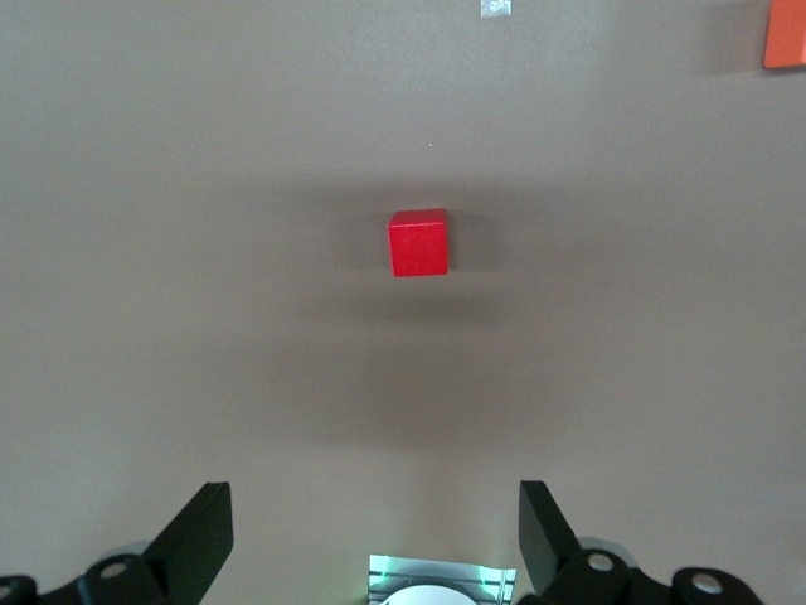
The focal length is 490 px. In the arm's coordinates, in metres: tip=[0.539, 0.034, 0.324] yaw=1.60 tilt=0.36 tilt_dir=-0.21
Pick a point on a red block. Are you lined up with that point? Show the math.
Red block: pixel (417, 243)
Spot straight below the gripper: (421, 241)
Gap right in the image: about -0.004 m
Gap up in the image: about -0.003 m
Image right, in the arm's axes = (cos(yaw), sin(yaw)) = (cos(1.60), sin(1.60)) = (-0.029, 1.000)
Image up, in the arm's axes = (-sin(yaw), cos(yaw)) = (-1.000, -0.029)
Move = gap right * image right + gap up * image up = -0.004 * (-0.029, 1.000) + (-0.003) * (-1.000, -0.029) = (0.003, -0.004) m
New position = tip + move = (0.539, 0.034) + (0.003, -0.004) = (0.542, 0.030) m
Length of the move = sqrt(0.003^2 + (-0.004)^2) = 0.005 m
Lined up (within 0.02 m)? 0.005 < 0.02, so yes
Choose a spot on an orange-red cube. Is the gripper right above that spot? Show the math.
Orange-red cube: pixel (786, 33)
Spot straight below the gripper: (421, 241)
Gap right in the image: about 0.275 m
Gap up in the image: about 0.152 m
Image right, in the arm's axes = (cos(yaw), sin(yaw)) = (cos(1.60), sin(1.60)) = (-0.029, 1.000)
Image up, in the arm's axes = (-sin(yaw), cos(yaw)) = (-1.000, -0.029)
Move = gap right * image right + gap up * image up = 0.275 * (-0.029, 1.000) + 0.152 * (-1.000, -0.029) = (-0.160, 0.271) m
New position = tip + move = (0.539, 0.034) + (-0.160, 0.271) = (0.379, 0.305) m
Length of the move = sqrt((-0.160)^2 + 0.271^2) = 0.315 m
Lined up (within 0.02 m)? 0.315 >= 0.02, so no
